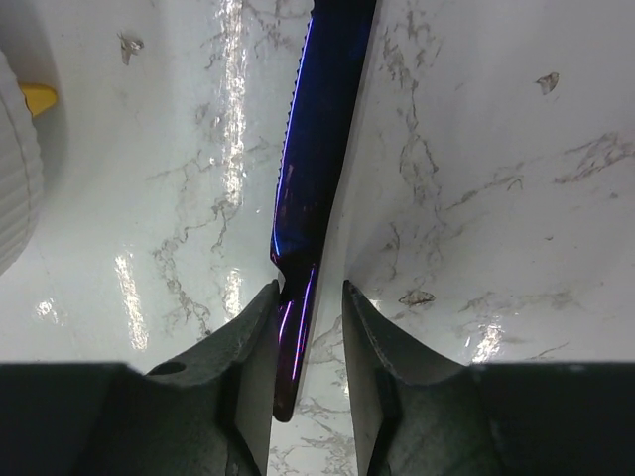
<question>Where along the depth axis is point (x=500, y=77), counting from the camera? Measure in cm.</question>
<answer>10.3cm</answer>
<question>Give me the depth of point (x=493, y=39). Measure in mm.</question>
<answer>98mm</answer>
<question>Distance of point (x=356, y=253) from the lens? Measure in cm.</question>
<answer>14.1cm</answer>
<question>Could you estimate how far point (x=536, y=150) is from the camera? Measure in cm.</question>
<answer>11.1cm</answer>
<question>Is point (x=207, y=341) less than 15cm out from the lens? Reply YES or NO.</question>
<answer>YES</answer>
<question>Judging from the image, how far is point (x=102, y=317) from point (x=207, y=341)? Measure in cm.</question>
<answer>12.3cm</answer>
